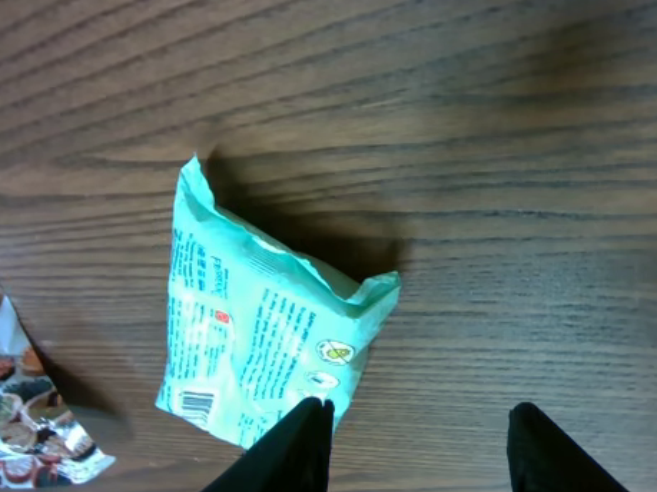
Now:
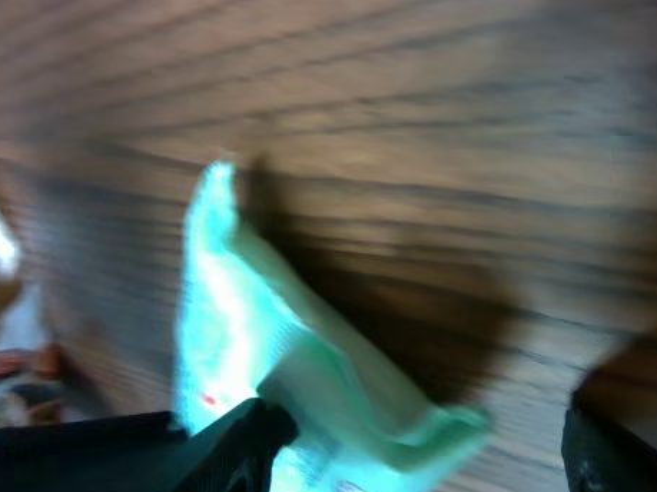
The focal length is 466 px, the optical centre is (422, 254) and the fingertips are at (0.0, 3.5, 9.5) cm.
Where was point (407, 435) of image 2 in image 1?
[350, 299]
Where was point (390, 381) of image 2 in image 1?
[333, 273]
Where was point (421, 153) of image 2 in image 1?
[325, 127]
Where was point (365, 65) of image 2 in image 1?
[279, 76]
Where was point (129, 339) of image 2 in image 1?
[114, 320]
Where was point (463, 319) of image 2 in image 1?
[371, 229]
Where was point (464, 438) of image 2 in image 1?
[386, 293]
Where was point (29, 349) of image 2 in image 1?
[12, 354]
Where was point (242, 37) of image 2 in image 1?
[187, 67]
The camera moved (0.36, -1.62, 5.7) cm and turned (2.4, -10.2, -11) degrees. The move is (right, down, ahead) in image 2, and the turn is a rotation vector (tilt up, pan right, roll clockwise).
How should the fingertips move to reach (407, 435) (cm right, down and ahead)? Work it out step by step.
Same point in image 1: (350, 299)
Lens distortion: small
Without the rotation = (350, 299) rotated by (-2.4, 10.2, 11) degrees = (424, 311)
Disparity in y = 311 - 435 = -124 px
Pixels from centre = 311 - 254 = 57 px
Depth = (focal length * move down - pixels from centre * move ahead) / disparity = (466 * (-1.62) - 57 * 5.7) / (-124) = (-754.92 - 324.9) / (-124) = -1079.82 / (-124) = 8.7 cm
Right of the camera = (x - centre x) * depth / focal length = (407 - 422) * 8.7 / 466 = -0.3 cm
Down from the camera = (y - centre y) * depth / focal length = (435 - 254) * 8.7 / 466 = 3.4 cm
Offset = (right, down, depth) - fingertips = (-0.3, 3.4, 8.7) - (0.0, 3.5, 9.5) = (-0.3, -0.1, -0.8) cm
Between the fingers? yes
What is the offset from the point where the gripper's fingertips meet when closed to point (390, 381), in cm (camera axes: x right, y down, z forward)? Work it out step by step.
Same point in image 1: (333, 273)
Lens distortion: small
Without the rotation = (333, 273) rotated by (-2.4, 10.2, 11) degrees = (413, 283)
Disparity in y = 283 - 381 = -98 px
Pixels from centre = 283 - 254 = 29 px
Depth = (focal length * move down - pixels from centre * move ahead) / disparity = (466 * (-1.62) - 29 * 5.7) / (-98) = (-754.92 - 165.3) / (-98) = -920.22 / (-98) = 9.4 cm
Right of the camera = (x - centre x) * depth / focal length = (390 - 422) * 9.4 / 466 = -0.6 cm
Down from the camera = (y - centre y) * depth / focal length = (381 - 254) * 9.4 / 466 = 2.6 cm
Offset = (right, down, depth) - fingertips = (-0.6, 2.6, 9.4) - (0.0, 3.5, 9.5) = (-0.6, -0.9, -0.1) cm
Between the fingers? yes
